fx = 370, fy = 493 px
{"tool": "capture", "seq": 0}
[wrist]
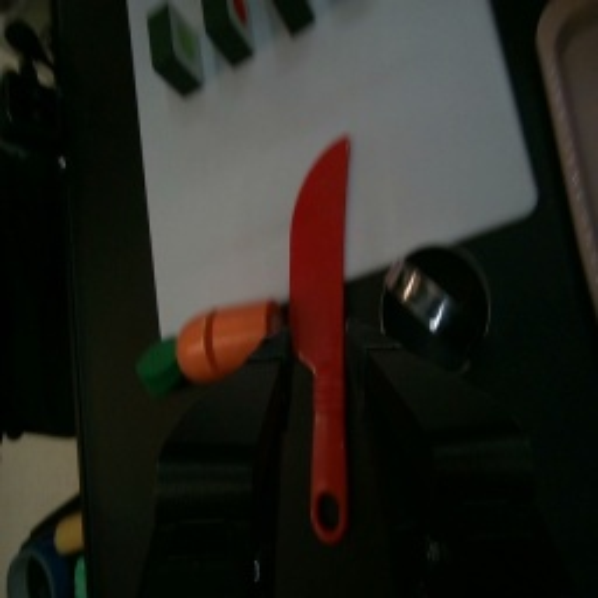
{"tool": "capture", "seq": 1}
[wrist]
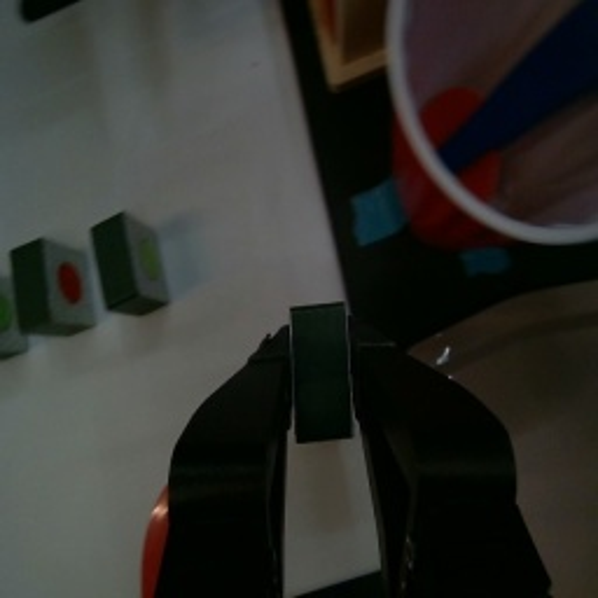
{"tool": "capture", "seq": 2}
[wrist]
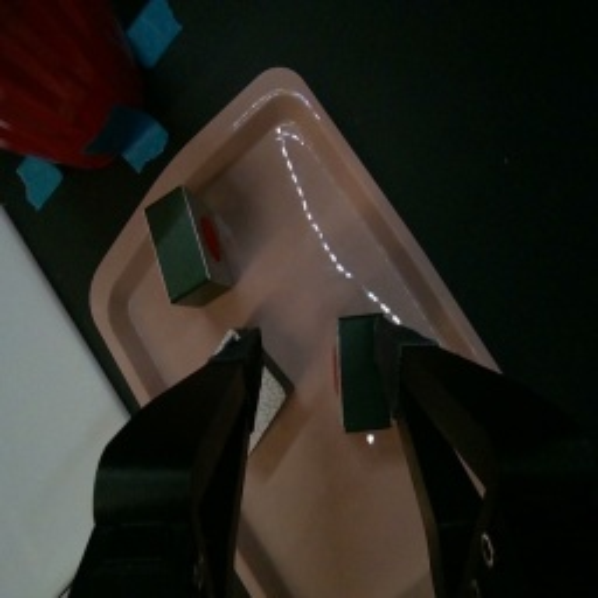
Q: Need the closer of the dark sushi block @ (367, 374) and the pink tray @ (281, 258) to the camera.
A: dark sushi block
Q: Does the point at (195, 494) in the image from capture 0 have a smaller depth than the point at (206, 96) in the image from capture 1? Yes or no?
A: Yes
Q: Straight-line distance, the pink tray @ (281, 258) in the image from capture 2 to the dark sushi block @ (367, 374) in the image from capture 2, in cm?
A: 7
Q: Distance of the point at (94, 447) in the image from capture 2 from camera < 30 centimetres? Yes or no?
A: Yes
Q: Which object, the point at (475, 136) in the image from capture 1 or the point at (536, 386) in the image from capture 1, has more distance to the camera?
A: point at (536, 386) in the image from capture 1
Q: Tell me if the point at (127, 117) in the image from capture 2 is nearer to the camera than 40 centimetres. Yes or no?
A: Yes
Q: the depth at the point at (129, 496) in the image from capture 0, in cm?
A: 29
